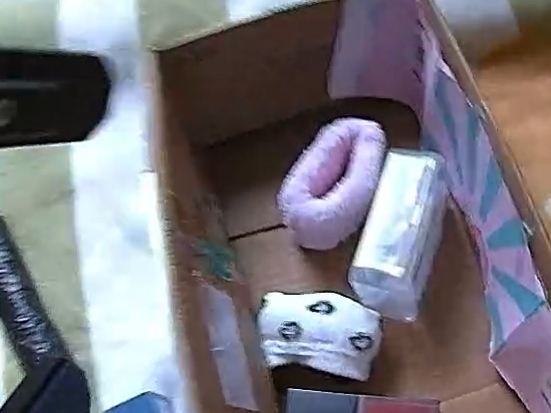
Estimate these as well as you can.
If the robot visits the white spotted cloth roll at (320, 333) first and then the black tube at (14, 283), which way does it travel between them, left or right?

Left

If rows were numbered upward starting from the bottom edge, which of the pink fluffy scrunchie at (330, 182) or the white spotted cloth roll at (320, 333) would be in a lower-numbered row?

The white spotted cloth roll

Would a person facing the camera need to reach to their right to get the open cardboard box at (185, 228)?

Yes

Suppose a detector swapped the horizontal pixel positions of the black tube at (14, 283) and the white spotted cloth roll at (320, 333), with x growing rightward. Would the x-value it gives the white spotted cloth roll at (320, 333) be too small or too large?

Too small

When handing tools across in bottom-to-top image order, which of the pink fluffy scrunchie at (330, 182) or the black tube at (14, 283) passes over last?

The pink fluffy scrunchie

